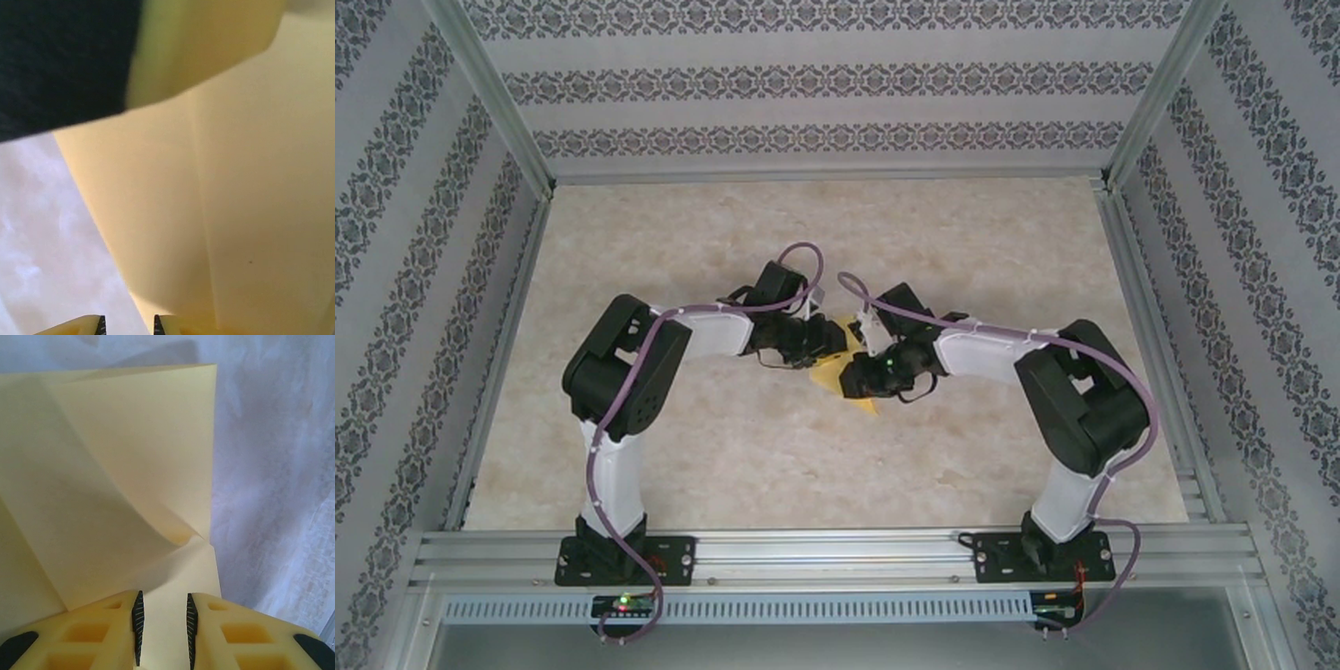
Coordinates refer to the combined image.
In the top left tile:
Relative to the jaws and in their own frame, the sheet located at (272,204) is 3.3 cm right, 3.6 cm up and 0.4 cm forward.
